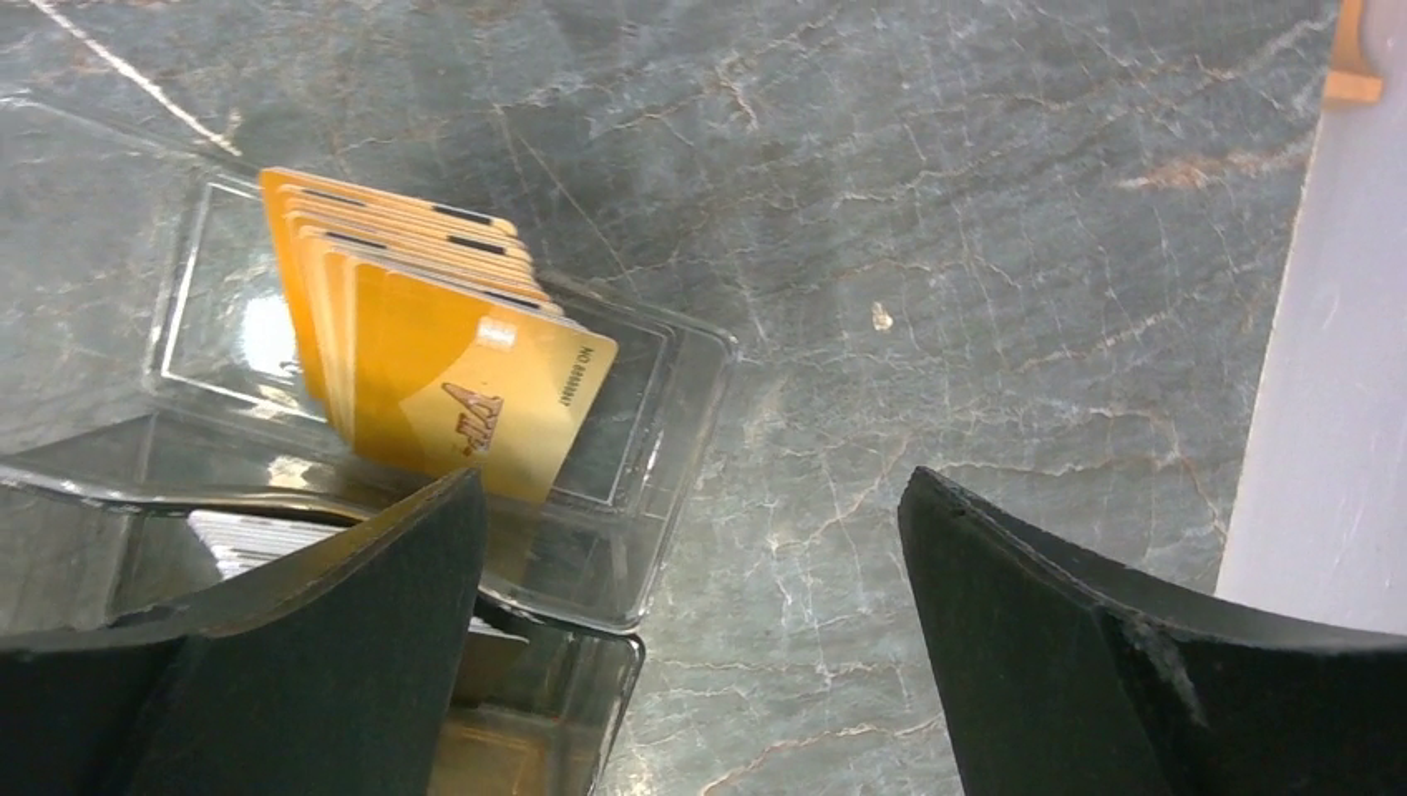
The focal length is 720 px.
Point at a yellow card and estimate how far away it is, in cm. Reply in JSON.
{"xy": [481, 373], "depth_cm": 18.1}
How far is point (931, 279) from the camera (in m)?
0.238
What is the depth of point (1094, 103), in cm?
23.2
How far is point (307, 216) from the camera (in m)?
0.154
